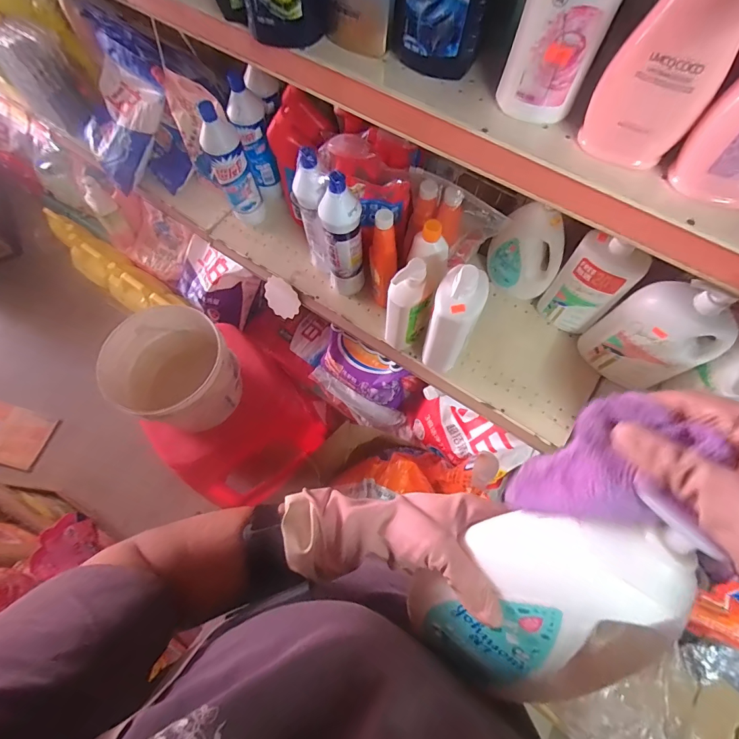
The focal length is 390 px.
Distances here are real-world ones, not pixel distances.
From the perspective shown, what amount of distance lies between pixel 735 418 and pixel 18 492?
1.525 metres

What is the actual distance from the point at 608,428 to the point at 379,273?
56.4 centimetres

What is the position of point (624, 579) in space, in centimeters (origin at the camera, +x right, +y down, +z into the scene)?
(15.1, 12.4, 23.0)

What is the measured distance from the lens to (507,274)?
763 millimetres

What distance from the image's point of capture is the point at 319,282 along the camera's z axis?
849mm

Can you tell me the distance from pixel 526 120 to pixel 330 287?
1.677 feet

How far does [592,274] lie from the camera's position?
64.4 centimetres

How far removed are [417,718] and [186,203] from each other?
1008mm

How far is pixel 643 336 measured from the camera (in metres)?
0.617

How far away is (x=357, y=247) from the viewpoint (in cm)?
72.9

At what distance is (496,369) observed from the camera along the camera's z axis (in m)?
0.768

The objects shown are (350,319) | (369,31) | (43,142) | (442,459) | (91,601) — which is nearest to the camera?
(91,601)

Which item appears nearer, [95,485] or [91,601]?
[91,601]

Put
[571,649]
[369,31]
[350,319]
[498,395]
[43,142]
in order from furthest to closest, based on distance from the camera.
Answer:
[43,142]
[350,319]
[498,395]
[369,31]
[571,649]

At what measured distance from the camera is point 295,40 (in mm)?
433

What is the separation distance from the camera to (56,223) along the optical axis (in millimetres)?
1224

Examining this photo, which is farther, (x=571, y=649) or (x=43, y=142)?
(x=43, y=142)

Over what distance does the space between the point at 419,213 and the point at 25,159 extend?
147.8 centimetres

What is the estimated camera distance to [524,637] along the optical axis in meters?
0.260

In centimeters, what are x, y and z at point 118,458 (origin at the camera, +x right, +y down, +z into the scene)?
(-80.8, 28.7, 124.7)

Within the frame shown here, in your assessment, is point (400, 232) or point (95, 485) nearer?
point (400, 232)

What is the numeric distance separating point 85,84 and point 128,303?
22.63 inches

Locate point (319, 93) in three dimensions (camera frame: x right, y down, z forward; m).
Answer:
(-0.063, -0.344, 0.484)
